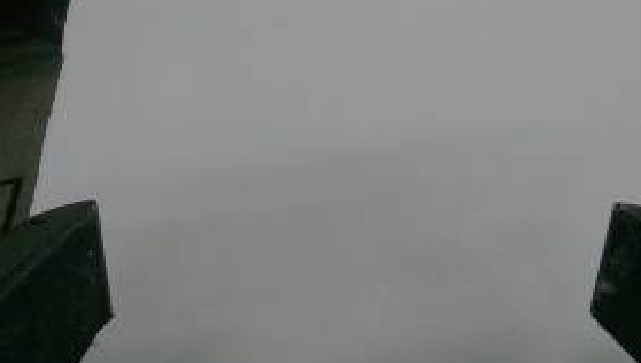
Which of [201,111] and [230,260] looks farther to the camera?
[201,111]

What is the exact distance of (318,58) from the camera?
0.18 metres

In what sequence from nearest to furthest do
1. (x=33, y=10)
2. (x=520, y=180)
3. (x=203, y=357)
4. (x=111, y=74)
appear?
(x=203, y=357) → (x=520, y=180) → (x=111, y=74) → (x=33, y=10)

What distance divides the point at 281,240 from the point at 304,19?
98mm

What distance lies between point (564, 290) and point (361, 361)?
0.06 meters

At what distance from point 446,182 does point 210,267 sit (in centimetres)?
7.3

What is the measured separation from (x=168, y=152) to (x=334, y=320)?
0.255 ft

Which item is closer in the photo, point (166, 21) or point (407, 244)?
point (407, 244)

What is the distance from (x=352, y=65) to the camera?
18.2 centimetres

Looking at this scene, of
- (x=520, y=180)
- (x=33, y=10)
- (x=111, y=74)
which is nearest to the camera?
(x=520, y=180)

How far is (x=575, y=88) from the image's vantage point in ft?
0.56

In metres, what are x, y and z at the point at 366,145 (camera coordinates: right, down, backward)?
(0.014, -0.011, -0.159)

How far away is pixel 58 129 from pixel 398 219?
11.9 centimetres

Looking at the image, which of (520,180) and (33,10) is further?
(33,10)

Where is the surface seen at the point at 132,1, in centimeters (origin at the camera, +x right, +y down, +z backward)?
(-7.9, -7.5, -20.9)

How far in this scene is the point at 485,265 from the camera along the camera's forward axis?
132 millimetres

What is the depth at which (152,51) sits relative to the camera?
0.623 ft

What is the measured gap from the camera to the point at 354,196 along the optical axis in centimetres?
14.7

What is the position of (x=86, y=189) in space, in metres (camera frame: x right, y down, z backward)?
(-0.074, 0.003, -0.153)

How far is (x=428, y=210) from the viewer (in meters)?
0.14

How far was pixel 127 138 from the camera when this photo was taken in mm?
165

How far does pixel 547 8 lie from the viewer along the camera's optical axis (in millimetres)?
195
